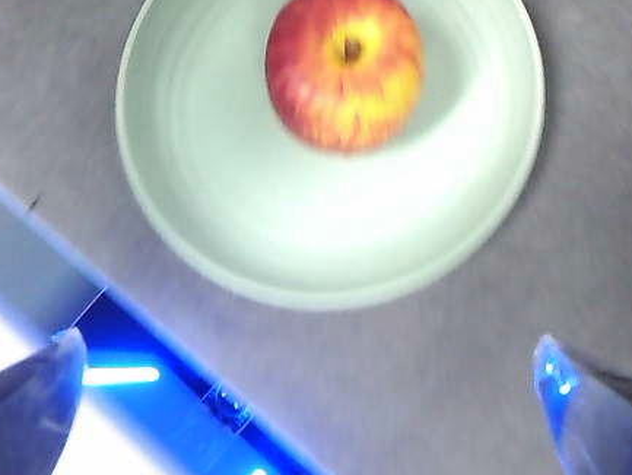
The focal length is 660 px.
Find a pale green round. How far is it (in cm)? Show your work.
Location: (203, 200)
Endpoints: (116, 101), (545, 101)
Size in the image = 545 - 116 = 429 px
Real size ≈ 20.2 cm
Distance = focal length · real size / size in the image = 660 · 20.2 / 429 = 31.1 cm
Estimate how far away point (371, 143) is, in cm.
28.6
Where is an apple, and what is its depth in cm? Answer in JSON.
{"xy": [346, 66], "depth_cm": 26.4}
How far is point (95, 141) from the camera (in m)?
0.346
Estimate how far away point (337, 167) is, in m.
0.329
